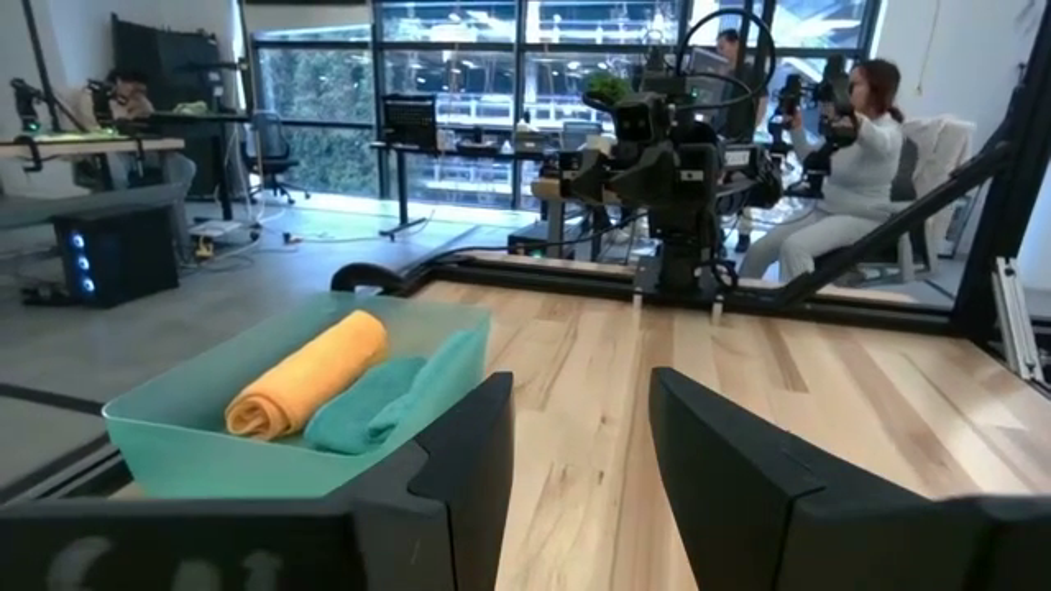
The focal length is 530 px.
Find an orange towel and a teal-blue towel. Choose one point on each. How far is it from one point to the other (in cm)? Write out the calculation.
Orange towel: pixel (271, 409), depth ≈ 35.8 cm
Teal-blue towel: pixel (337, 434), depth ≈ 35.4 cm
Gap in the image plane ≈ 4.8 cm
Depth gap = 35.8 − 35.4 = 0.4 cm
Total distance = √(gap in the image plane² + depth gap²) = √(4.8² + 0.4²) = 4.8 cm
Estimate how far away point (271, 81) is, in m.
3.692
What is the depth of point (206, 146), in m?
3.296
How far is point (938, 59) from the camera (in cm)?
267.3
